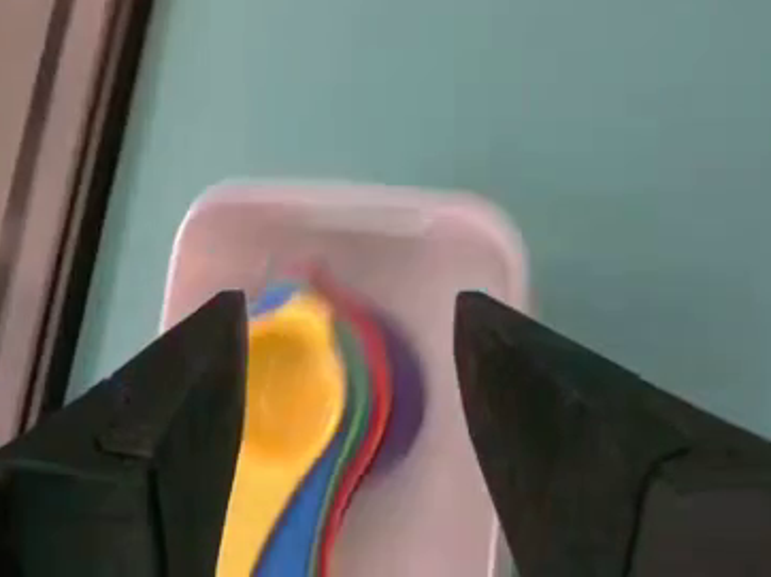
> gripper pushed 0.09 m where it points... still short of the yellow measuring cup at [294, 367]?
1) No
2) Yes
2
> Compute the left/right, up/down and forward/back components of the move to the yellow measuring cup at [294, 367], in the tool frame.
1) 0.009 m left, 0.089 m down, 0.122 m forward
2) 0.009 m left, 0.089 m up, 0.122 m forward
1
